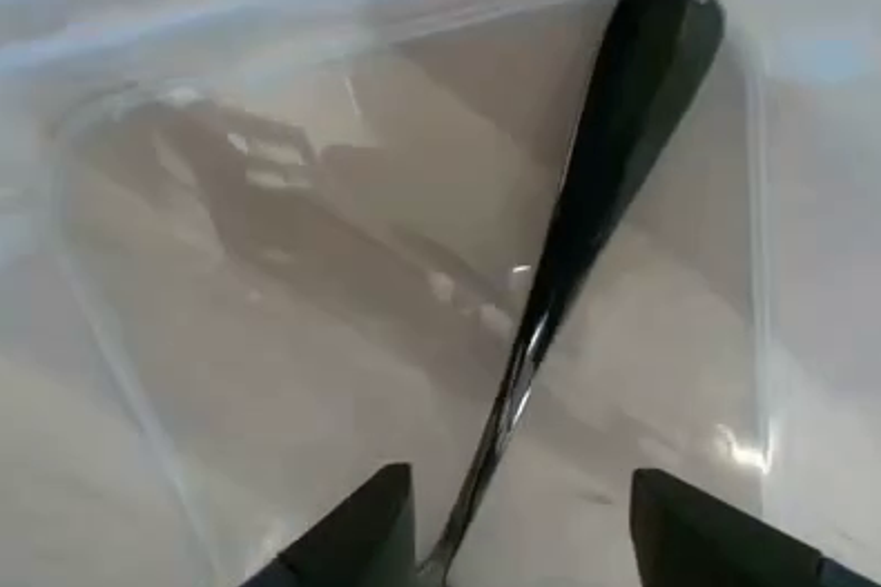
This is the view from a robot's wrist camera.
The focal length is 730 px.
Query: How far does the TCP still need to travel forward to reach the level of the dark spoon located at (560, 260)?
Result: I'd say 3.2 centimetres.
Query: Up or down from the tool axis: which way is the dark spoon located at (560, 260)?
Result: It's up.
